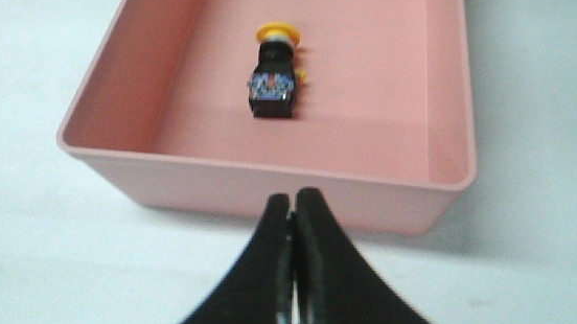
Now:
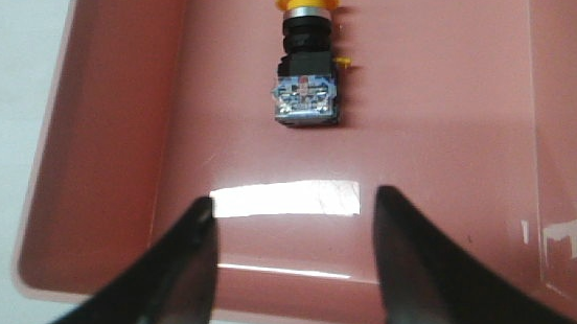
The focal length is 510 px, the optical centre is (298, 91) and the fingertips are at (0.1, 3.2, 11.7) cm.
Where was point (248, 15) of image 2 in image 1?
[234, 47]
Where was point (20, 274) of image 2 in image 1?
[64, 138]
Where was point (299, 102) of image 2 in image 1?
[266, 92]
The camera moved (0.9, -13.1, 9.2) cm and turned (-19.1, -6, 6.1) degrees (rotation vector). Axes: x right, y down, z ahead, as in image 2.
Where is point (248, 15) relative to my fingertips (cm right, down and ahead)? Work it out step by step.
Same point in image 1: (234, 47)
Lens distortion: small
Without the rotation = (234, 47) rotated by (19.1, 6, -6.1) degrees = (271, -130)
Parallax in y = -130 - 15 = -145 px
Pixels from centre = -130 - 91 = -221 px
Depth = (focal length · move down - pixels from centre · move ahead) / parallax = (510 · (-13.1) - (-221) · 9.2) / (-145) = (-6681 - (-2033.2)) / (-145) = -4647.8 / (-145) = 32.1 cm
Right of the camera = (x - centre x) · depth / focal length = (248 - 298) · 32.1 / 510 = -3.1 cm
Down from the camera = (y - centre y) · depth / focal length = (15 - 91) · 32.1 / 510 = -4.8 cm
From the fingertips = (right, down, depth) - fingertips = (-3.1, -4.8, 32.1) - (0.1, 3.2, 11.7) = (-3.2, -8.0, 20.4) cm
If I closed now, would that point be between the fingertips? no
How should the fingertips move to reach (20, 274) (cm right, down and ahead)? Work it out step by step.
Same point in image 1: (64, 138)
Lens distortion: small
Without the rotation = (64, 138) rotated by (19.1, 6, -6.1) degrees = (120, -11)
Parallax in y = -11 - 274 = -285 px
Pixels from centre = -11 - 91 = -102 px
Depth = (focal length · move down - pixels from centre · move ahead) / parallax = (510 · (-13.1) - (-102) · 9.2) / (-285) = (-6681 - (-938.4)) / (-285) = -5742.6 / (-285) = 20.1 cm
Right of the camera ≈ -10.8 cm
Down from the camera ≈ 7.1 cm
From the fingertips = (right, down, depth) - fingertips = (-10.8, 7.1, 20.1) - (0.1, 3.2, 11.7) = (-10.9, 3.9, 8.4) cm
If I closed now, would that point be between the fingertips? no
